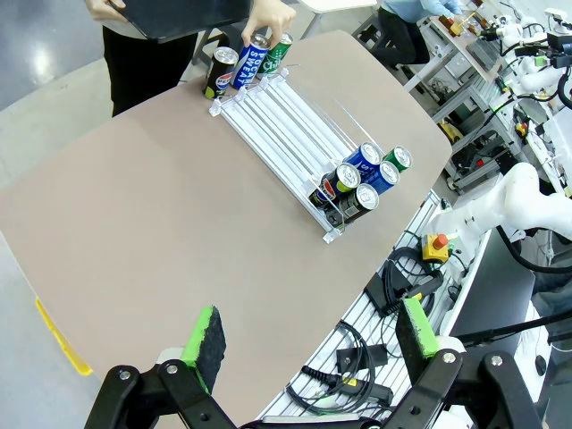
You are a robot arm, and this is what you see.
Q: Which is further into the scene, the surface at <452, 315> or the surface at <234, 281>?
A: The surface at <452, 315>
